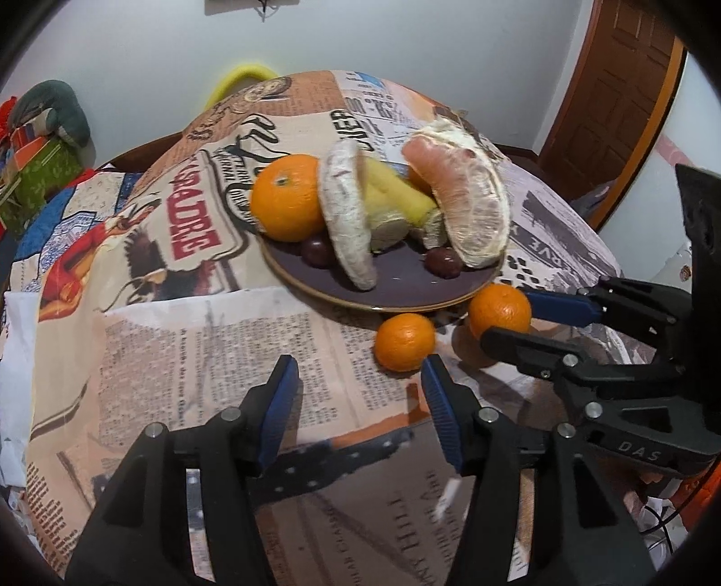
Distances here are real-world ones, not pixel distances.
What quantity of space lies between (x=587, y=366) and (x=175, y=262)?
0.806ft

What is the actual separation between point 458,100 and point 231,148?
1.644m

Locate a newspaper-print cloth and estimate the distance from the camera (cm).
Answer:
(203,342), 13.9 cm

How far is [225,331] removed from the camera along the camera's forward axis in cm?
14.5

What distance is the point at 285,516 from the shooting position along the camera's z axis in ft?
0.304

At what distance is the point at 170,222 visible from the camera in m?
0.190

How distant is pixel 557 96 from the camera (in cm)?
130.5

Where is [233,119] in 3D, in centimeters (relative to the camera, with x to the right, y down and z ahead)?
(-22.3, -29.7, 37.6)

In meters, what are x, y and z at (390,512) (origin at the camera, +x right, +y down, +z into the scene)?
(0.013, 0.104, 0.099)

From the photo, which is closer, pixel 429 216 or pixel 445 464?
pixel 445 464

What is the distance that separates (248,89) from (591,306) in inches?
25.25

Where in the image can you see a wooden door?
(621, 90)

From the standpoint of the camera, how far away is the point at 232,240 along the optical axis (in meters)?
0.188

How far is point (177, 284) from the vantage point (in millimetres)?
153

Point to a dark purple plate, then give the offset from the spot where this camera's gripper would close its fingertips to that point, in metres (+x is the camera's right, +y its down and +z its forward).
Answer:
[396,289], offset (0.022, -0.036, 0.044)

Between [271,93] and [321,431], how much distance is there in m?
0.504

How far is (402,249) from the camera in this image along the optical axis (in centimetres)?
20.5

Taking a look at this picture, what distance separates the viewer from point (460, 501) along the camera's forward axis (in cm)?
10.2

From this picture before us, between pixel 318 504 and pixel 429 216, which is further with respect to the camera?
pixel 429 216

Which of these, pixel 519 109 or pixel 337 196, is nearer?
pixel 337 196
